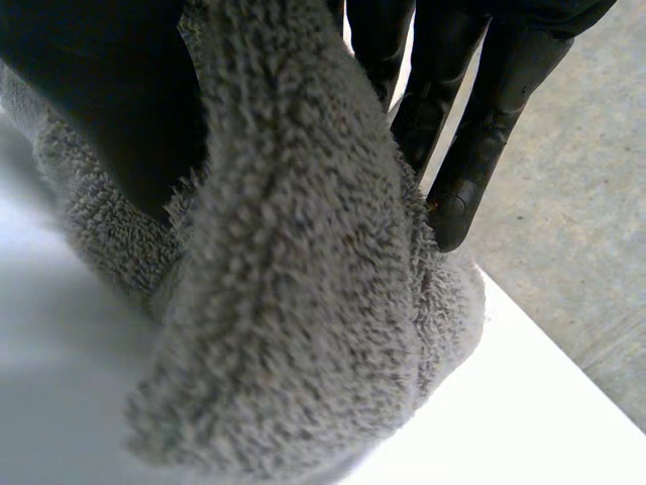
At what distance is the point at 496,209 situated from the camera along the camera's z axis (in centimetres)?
65.9

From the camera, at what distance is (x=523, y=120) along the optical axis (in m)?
0.657

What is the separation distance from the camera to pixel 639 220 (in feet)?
1.730

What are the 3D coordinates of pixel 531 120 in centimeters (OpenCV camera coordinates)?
(34.9, -19.5, 64.9)

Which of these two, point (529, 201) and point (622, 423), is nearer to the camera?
point (622, 423)

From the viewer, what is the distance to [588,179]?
0.576 metres

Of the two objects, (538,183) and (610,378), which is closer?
(610,378)

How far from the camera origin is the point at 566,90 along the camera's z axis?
62.2 centimetres

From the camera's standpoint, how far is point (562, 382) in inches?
15.73

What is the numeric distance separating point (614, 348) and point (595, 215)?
0.598ft

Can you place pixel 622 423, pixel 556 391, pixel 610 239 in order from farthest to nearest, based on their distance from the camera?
pixel 610 239 > pixel 622 423 > pixel 556 391

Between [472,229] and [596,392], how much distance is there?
11.55 inches

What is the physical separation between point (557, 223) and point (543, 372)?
299 mm

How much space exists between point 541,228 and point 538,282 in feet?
0.271

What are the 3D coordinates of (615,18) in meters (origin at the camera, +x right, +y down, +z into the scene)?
(0.448, -0.334, 0.597)

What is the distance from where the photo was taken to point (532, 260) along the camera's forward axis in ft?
1.985

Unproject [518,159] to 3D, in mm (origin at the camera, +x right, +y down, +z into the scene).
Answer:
(328, -132, 652)

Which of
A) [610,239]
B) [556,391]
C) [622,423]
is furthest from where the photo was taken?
[610,239]

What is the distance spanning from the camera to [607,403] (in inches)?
18.54

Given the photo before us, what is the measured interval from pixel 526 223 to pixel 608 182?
12.0cm

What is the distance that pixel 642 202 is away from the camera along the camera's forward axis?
529 mm

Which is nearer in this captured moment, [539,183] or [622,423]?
[622,423]

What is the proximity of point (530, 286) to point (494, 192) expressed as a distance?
167 mm
